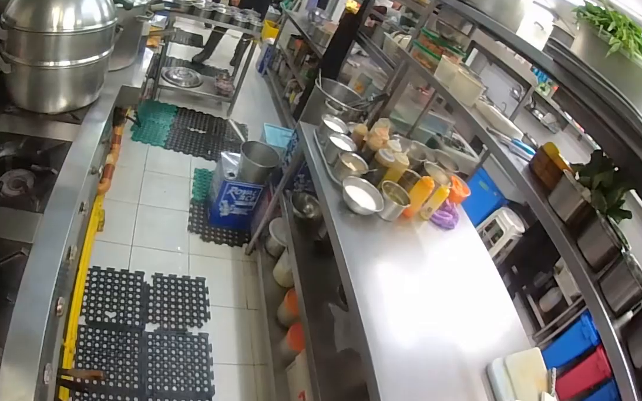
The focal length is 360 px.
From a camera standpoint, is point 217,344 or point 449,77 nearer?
point 449,77

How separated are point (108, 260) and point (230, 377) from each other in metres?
0.784

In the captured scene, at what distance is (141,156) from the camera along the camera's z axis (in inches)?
78.61

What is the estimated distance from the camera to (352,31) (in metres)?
1.708

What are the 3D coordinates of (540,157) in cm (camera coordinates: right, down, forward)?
(60.8, -11.3, 84.4)

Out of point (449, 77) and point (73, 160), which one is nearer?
point (73, 160)

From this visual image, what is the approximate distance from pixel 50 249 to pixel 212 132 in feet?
6.571

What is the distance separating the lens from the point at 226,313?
5.148ft

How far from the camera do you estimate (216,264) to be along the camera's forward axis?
173.4 centimetres

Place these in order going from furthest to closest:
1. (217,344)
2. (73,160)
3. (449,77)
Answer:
1. (217,344)
2. (449,77)
3. (73,160)

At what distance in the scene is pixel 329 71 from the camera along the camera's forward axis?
1.841 metres

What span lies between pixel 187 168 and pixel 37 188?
4.741 ft

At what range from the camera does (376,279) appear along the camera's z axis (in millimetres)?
1003

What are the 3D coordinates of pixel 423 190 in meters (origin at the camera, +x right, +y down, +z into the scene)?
(0.367, -0.034, 1.249)

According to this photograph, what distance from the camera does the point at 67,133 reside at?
37.21 inches

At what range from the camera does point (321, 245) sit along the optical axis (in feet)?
4.775

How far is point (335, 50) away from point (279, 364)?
151.5cm

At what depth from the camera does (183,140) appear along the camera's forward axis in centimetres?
229.0

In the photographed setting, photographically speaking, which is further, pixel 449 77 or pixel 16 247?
pixel 449 77

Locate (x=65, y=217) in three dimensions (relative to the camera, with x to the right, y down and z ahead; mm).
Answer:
(-593, 40, 692)

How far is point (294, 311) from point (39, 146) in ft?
3.460

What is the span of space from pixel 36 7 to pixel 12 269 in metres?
0.763

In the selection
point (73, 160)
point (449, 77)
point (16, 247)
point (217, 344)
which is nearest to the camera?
point (16, 247)
